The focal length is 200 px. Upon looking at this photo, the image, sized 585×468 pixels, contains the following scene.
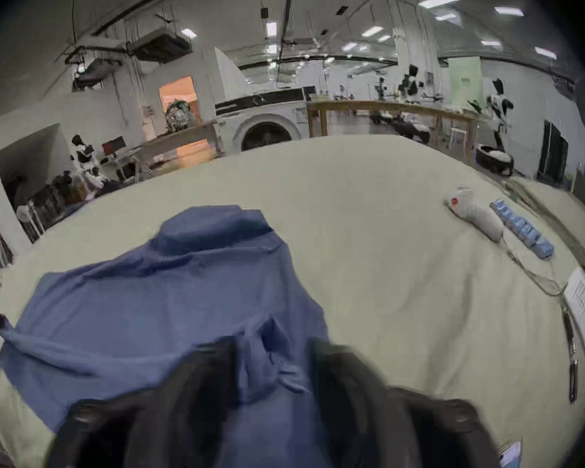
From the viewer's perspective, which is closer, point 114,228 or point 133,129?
point 114,228

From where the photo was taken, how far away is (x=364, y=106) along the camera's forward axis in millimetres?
1185

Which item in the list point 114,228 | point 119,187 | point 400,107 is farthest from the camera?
point 119,187

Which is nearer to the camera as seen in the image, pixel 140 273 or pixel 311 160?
pixel 140 273

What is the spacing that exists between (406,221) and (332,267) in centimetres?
14.9

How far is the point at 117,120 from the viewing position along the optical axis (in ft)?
12.179

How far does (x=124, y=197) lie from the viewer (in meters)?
0.652

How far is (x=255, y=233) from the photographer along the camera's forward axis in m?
0.265

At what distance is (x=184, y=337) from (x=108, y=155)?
19.681 feet

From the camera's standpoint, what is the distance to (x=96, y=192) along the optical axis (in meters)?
2.396

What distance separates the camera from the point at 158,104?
14.554 ft

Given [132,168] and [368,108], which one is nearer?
[368,108]

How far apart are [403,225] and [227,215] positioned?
0.246 meters

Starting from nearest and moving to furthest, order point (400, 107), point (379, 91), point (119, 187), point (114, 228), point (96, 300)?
point (96, 300)
point (114, 228)
point (400, 107)
point (119, 187)
point (379, 91)

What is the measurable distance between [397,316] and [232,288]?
0.488ft

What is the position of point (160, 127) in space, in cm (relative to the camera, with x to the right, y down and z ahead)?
(-390.9, -336.2, 480.2)

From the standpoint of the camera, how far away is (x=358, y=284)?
198 mm

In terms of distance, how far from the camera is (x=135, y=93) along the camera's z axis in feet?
11.986

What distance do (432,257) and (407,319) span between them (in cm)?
9.9

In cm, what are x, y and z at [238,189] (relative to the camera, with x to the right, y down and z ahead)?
(-12.3, -10.3, 45.2)

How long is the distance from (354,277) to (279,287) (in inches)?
3.73

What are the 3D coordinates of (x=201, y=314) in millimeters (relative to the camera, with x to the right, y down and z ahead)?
(-69, 62, 138)

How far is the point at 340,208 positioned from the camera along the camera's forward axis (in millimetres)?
325
